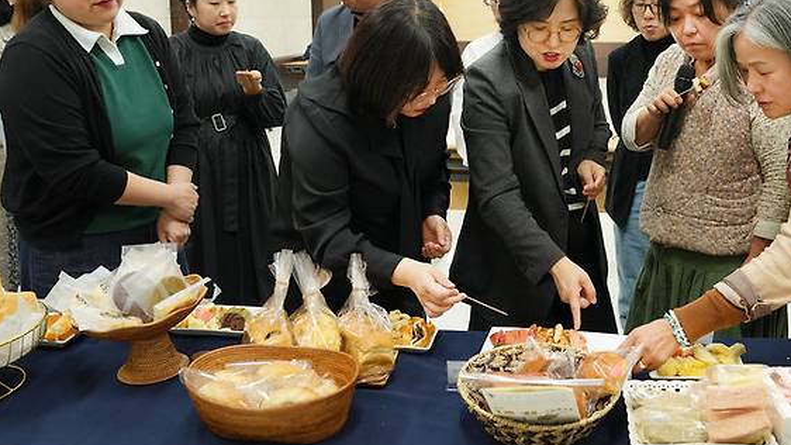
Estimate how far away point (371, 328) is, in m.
1.405
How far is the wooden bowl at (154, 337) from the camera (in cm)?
136.8
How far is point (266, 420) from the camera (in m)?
1.162
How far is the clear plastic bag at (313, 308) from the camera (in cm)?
144.4
